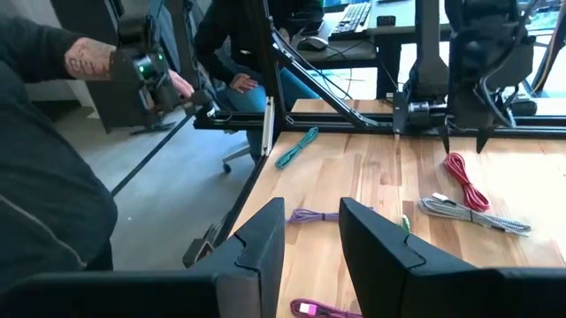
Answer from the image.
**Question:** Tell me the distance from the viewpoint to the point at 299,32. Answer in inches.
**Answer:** Estimated at 51.3 inches.

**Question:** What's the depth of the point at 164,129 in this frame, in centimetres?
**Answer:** I'd estimate 263.3 centimetres.

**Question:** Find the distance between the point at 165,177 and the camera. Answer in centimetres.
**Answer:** I'd estimate 207.0 centimetres.

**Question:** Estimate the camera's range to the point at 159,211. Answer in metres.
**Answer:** Roughly 1.801 metres from the viewpoint.

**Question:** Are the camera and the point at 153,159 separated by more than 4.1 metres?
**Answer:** no

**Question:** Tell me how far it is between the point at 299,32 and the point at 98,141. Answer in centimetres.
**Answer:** Around 228.5 centimetres.

